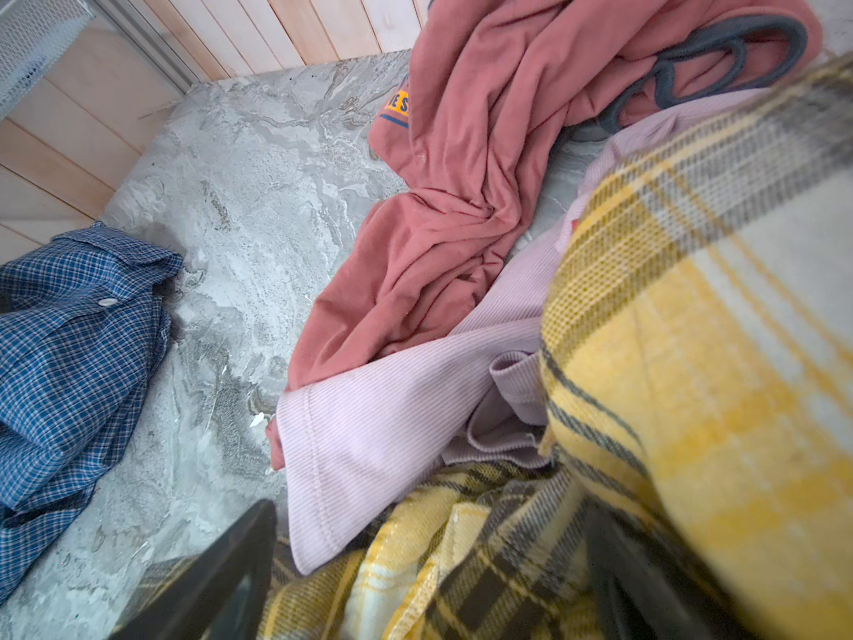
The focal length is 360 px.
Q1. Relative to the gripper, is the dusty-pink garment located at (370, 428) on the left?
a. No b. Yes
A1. b

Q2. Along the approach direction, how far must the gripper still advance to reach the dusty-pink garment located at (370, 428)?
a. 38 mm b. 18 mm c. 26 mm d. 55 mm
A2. d

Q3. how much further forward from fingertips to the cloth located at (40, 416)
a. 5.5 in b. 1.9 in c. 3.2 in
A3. a

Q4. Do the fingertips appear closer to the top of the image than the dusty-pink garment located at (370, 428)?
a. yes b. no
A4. b

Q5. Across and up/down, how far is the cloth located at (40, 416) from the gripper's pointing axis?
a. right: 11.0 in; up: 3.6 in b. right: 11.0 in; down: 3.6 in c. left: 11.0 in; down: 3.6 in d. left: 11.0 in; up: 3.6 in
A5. c

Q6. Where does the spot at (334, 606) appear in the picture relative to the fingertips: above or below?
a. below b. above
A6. a

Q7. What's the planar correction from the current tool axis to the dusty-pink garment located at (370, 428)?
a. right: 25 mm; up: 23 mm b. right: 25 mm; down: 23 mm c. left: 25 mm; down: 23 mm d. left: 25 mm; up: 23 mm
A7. c

